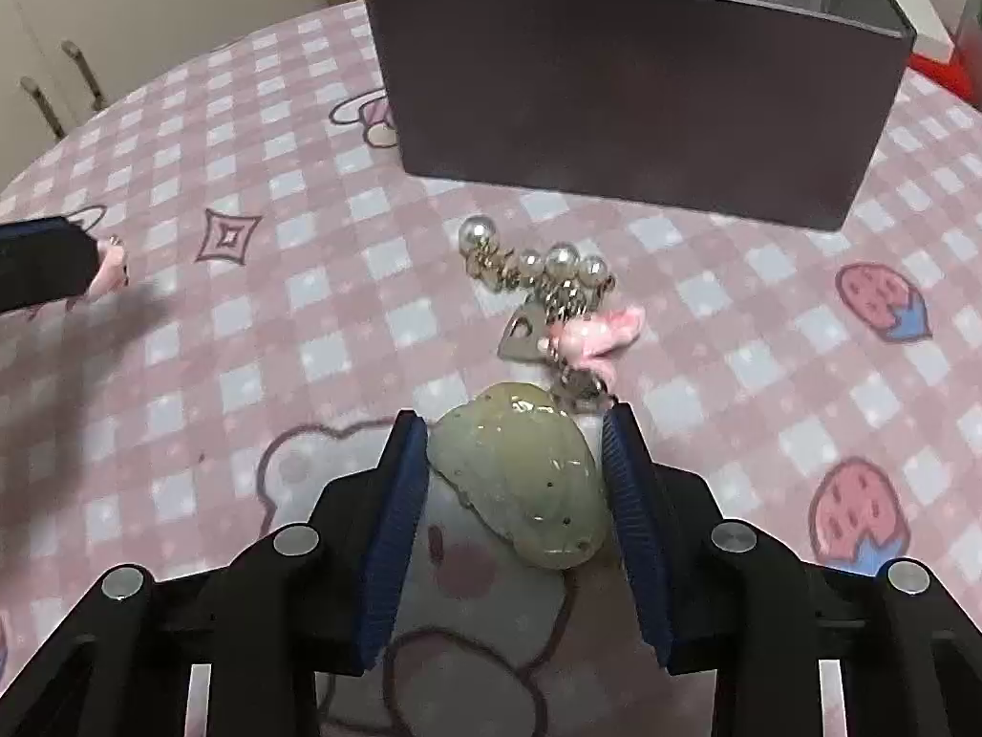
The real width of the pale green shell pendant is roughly 2.8 cm.
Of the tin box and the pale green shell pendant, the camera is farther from the tin box.
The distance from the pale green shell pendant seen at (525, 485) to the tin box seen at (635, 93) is 9.8 cm.
